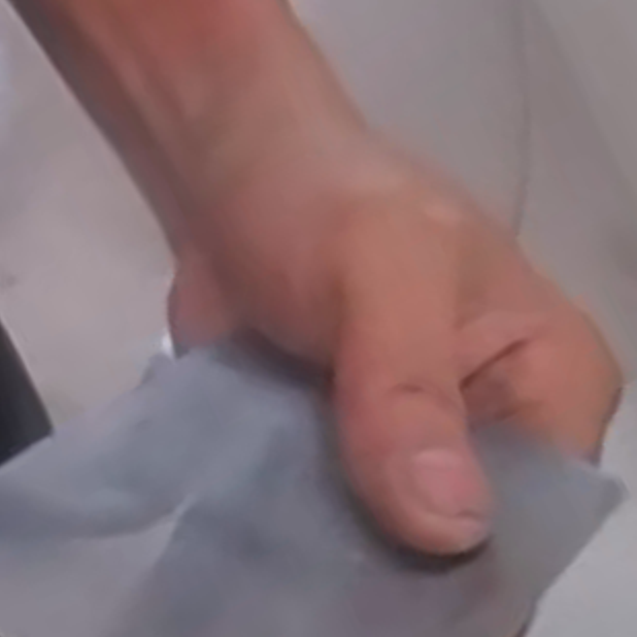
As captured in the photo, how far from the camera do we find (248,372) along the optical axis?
1.044 ft

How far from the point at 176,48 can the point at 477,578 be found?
0.160m

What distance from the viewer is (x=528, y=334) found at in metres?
0.293

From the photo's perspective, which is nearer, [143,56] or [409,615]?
[409,615]

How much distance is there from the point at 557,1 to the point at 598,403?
16.3 centimetres

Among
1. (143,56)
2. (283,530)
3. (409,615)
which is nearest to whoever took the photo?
(409,615)

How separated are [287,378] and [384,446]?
2.01 inches

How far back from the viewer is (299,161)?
1.041 feet

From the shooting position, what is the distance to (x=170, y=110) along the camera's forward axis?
0.363 meters

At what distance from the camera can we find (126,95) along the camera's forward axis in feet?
1.222

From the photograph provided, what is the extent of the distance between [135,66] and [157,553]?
0.137m

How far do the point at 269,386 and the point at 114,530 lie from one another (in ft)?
0.151

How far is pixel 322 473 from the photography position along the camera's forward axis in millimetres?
293

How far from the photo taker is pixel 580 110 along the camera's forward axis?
0.408 m

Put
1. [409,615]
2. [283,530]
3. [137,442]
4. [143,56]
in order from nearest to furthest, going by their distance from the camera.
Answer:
[409,615] < [283,530] < [137,442] < [143,56]

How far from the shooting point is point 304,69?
0.348 metres

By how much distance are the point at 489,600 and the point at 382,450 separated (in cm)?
3.1

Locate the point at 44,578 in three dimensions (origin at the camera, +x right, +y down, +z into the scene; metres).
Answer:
(-0.049, 0.047, 0.280)

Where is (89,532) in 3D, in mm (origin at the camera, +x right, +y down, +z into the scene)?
(-42, 39, 286)

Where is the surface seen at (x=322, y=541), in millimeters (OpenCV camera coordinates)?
(1, 39, 276)

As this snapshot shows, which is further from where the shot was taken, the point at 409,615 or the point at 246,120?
the point at 246,120

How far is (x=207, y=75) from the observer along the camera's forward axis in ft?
1.166

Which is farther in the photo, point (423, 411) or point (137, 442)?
point (137, 442)
